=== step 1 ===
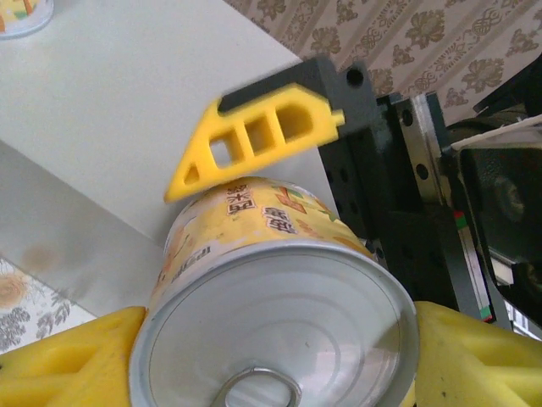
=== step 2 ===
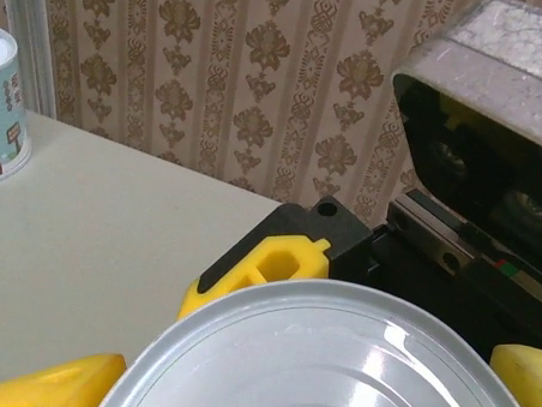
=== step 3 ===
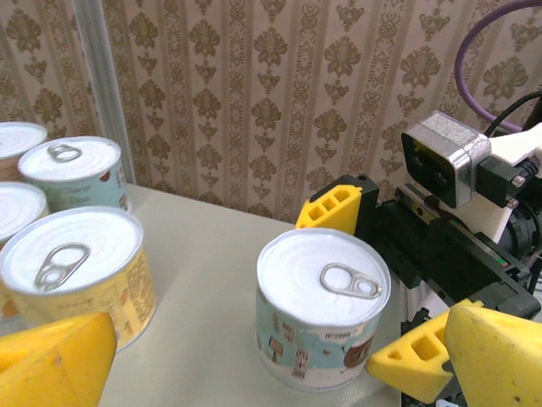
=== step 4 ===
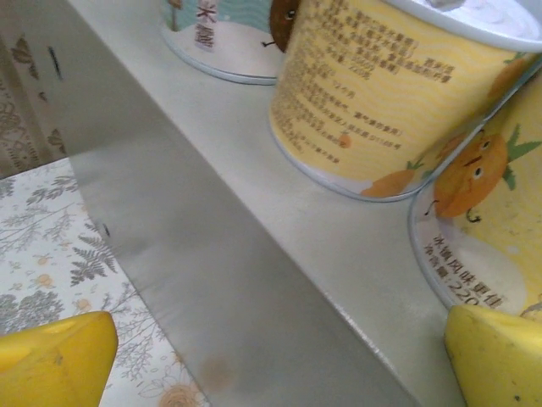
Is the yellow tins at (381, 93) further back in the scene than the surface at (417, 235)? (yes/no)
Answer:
no
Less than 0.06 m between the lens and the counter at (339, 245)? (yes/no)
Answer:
no
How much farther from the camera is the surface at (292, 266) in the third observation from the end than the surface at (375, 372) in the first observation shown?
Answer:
0.029 m
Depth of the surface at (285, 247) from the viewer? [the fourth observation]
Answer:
0.100 m
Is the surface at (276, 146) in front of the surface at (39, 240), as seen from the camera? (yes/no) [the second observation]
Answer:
no
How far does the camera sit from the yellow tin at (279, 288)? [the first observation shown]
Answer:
0.082 m
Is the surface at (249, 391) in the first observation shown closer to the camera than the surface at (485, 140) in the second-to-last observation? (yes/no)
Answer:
yes
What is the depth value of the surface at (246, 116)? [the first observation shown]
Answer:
0.103 m
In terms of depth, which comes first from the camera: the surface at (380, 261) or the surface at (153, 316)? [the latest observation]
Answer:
the surface at (380, 261)
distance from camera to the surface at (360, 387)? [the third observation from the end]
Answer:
0.077 m
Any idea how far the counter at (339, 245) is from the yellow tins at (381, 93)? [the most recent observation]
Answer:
0.047 m
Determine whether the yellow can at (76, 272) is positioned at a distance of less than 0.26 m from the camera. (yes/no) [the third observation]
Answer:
yes
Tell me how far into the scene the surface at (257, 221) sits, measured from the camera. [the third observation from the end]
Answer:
0.270 m
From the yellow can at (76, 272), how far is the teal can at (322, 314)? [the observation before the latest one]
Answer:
0.132 m
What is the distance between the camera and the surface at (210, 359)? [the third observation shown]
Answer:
0.204 m
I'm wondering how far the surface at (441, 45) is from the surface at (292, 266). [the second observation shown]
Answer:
0.066 m
